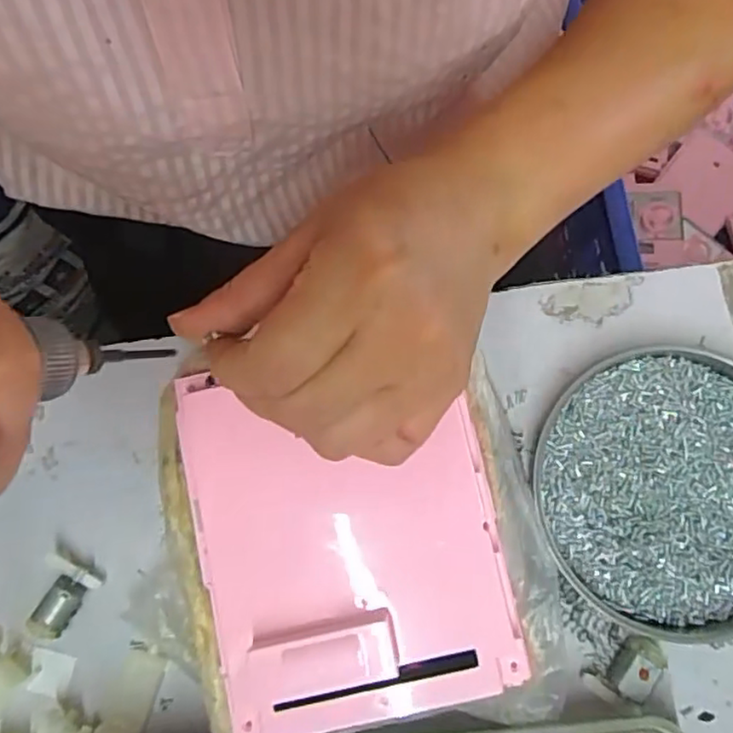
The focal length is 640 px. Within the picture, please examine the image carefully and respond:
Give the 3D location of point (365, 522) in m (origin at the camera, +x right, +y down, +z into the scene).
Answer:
(0.000, 0.068, 0.278)

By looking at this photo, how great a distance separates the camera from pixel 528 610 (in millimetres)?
281

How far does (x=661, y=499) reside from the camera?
0.316 m

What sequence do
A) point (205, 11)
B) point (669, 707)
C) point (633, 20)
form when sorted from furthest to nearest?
1. point (669, 707)
2. point (633, 20)
3. point (205, 11)

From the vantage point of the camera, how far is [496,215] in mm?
238

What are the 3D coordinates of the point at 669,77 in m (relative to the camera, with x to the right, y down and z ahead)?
(0.127, -0.122, 0.264)

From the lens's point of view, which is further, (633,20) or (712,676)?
(712,676)

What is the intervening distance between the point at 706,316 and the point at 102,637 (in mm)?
353

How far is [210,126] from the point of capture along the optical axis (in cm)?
26.1

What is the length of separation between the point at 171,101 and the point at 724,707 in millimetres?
367

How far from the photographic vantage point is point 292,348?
0.639 ft

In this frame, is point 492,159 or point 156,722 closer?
point 492,159

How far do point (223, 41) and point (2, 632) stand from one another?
11.71 inches

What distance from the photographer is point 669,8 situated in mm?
258

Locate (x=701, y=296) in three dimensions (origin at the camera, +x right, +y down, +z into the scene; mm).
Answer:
(182, -38, 340)

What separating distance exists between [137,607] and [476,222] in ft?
0.785

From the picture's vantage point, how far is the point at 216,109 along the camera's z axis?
9.98 inches

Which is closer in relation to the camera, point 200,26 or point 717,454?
point 200,26

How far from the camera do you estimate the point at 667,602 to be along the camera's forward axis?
0.982ft

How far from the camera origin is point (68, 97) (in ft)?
0.747

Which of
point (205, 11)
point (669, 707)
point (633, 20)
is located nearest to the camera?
point (205, 11)

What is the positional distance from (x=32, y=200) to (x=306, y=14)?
0.629ft

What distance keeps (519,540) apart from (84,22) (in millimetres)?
261
